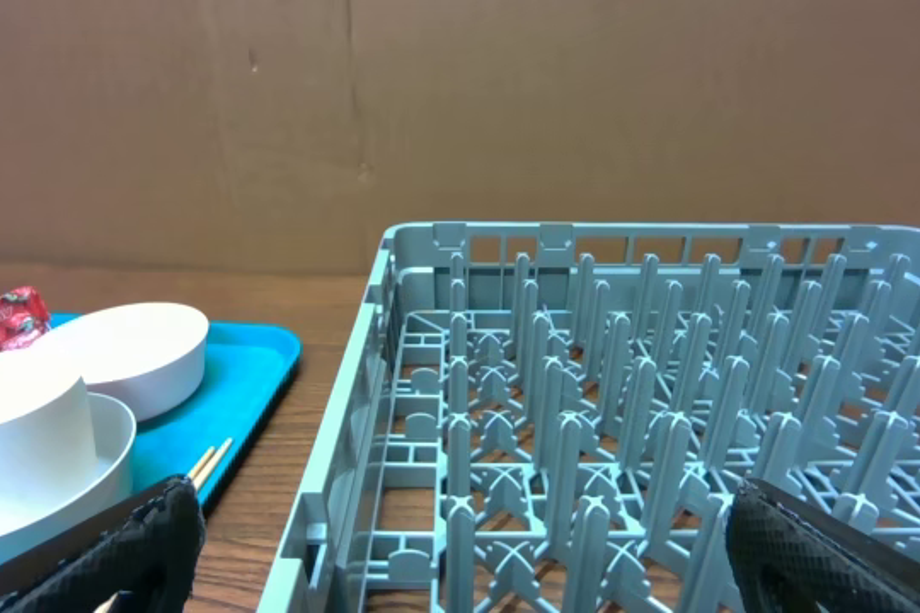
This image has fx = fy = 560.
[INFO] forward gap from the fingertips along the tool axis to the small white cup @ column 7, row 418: 6 inches
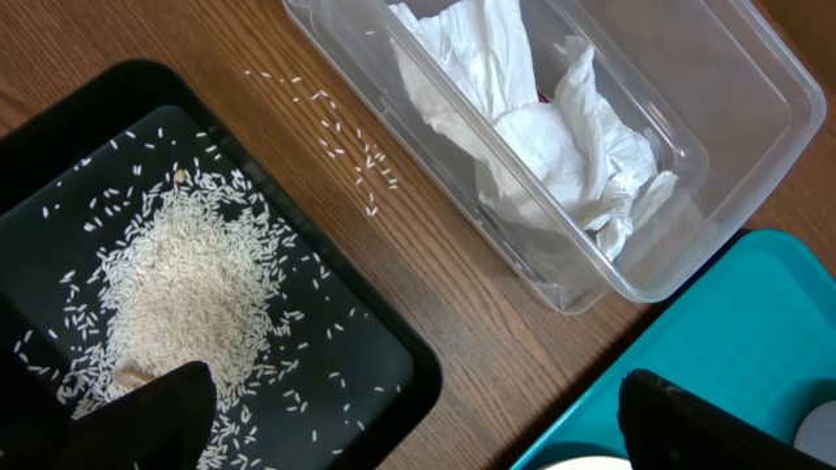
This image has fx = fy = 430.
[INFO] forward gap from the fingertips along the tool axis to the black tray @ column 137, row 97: 9 inches
